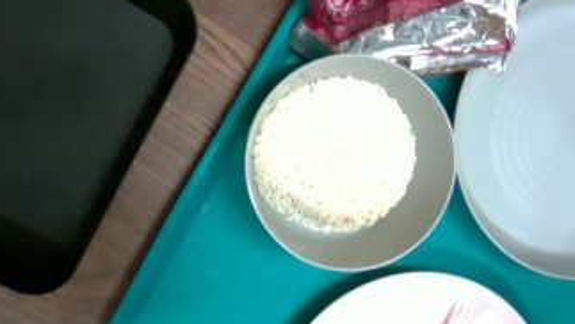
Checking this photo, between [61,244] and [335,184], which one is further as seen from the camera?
[335,184]

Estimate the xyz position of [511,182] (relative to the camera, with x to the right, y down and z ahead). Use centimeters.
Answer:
(14.4, 1.5, 40.5)

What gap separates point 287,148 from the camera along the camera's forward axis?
36.0cm

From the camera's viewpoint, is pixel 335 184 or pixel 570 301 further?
pixel 570 301

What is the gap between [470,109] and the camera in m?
0.40

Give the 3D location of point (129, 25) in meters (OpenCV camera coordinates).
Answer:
(-0.095, -0.082, 0.346)

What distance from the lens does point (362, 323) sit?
0.38 meters

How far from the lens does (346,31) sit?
338 millimetres

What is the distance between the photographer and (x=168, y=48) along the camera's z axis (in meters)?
0.35

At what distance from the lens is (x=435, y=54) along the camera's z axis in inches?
13.76

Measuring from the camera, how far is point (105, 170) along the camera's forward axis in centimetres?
34.4

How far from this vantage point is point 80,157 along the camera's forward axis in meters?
0.34

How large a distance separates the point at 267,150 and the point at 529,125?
0.574 ft

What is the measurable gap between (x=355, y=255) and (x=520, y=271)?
0.13 m

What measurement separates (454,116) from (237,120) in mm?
136

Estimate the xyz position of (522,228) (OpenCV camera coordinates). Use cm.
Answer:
(15.3, 4.5, 40.8)

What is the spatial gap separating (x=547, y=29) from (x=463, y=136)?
86mm

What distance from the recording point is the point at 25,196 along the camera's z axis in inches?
13.06

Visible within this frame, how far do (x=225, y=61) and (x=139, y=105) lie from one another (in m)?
0.06

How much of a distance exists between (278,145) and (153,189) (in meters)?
0.08
